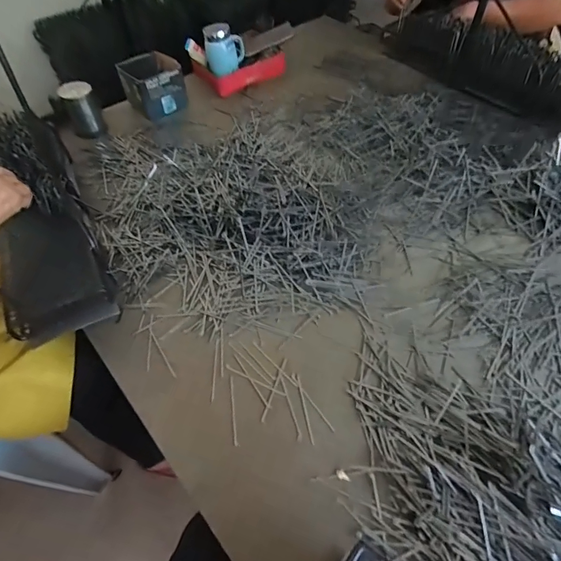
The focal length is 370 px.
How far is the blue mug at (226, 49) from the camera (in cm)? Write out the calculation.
Endpoints: (222, 22), (222, 77)
True span ≈ 16.2 cm
Span in pixels = 77 − 22 = 55 px
Depth = focal length × true span ÷ span in pixels = 370 × 16.2 ÷ 55 = 109.0 cm
